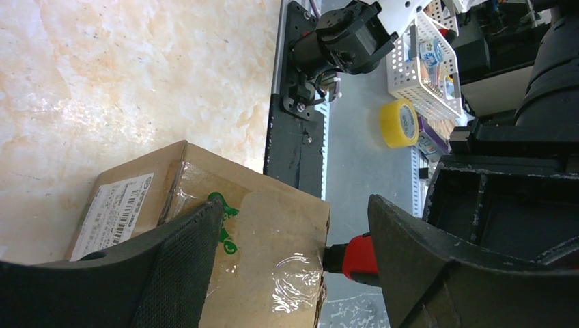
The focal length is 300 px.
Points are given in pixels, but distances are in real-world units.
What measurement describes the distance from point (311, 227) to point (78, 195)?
0.207 metres

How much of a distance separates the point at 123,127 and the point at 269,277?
21.8cm

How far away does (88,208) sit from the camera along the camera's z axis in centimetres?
25.9

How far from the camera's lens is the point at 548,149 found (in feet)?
0.408

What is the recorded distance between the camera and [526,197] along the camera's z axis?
0.127m

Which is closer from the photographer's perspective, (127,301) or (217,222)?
(127,301)

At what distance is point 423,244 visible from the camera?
3.45 inches

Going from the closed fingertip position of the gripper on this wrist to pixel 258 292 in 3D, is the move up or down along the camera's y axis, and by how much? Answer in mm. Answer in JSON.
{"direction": "down", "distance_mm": 53}

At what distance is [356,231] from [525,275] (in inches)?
20.09

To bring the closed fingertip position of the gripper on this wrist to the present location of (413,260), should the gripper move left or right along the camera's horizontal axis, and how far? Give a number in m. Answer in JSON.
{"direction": "right", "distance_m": 0.038}

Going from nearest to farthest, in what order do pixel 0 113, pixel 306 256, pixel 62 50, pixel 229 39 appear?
pixel 306 256, pixel 0 113, pixel 62 50, pixel 229 39

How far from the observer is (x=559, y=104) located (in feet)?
0.464

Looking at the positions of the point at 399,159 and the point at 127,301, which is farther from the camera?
the point at 399,159

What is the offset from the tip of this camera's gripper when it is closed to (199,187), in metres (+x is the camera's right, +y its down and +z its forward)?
(-0.049, -0.007, 0.002)

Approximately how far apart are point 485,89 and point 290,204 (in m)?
4.672

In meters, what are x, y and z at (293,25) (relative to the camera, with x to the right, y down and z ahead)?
(-0.001, -0.227, 0.483)

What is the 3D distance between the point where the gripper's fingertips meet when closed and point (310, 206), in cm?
6.1

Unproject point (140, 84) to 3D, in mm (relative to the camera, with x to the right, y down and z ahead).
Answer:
(-161, -83, 305)

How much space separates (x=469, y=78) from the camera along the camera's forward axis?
4.025m

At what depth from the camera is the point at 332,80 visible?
0.544m

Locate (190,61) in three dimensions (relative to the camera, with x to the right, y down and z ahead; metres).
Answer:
(-0.124, -0.122, 0.350)

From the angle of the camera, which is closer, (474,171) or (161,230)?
(161,230)

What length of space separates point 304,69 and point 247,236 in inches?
13.87

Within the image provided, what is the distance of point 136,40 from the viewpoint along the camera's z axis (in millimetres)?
308

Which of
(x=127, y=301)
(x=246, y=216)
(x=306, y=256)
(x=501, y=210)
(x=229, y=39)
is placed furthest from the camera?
(x=229, y=39)

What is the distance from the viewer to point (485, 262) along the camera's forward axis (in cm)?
6.8

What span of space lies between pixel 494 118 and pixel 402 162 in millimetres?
4285
